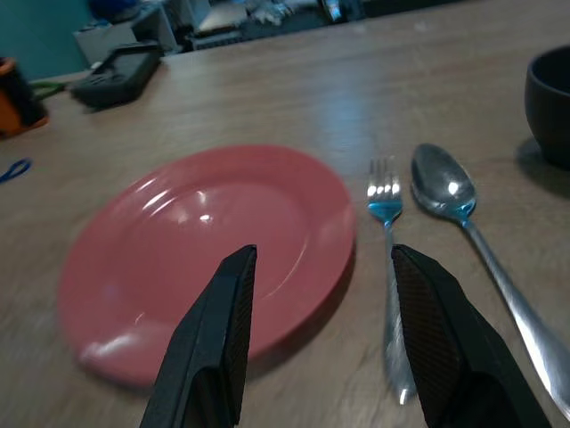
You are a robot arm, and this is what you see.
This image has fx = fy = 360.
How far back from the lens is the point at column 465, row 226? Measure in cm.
The point at column 465, row 226 sits about 21.0 centimetres away.
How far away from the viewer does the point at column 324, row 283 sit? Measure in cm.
I'd estimate 18.9 centimetres.
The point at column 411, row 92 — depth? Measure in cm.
Approximately 35.4 centimetres.
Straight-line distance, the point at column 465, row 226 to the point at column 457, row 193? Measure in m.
Straight line: 0.026 metres.
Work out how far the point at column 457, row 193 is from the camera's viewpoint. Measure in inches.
Roughly 8.9 inches.
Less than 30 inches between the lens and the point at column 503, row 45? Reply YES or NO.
YES
